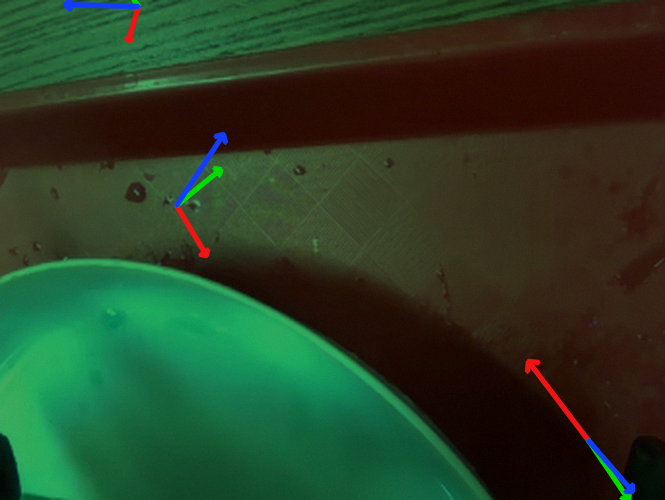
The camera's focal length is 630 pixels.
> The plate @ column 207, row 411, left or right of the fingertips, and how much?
Left 0.023 meters.
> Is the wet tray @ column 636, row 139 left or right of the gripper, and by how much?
Right 0.050 meters.
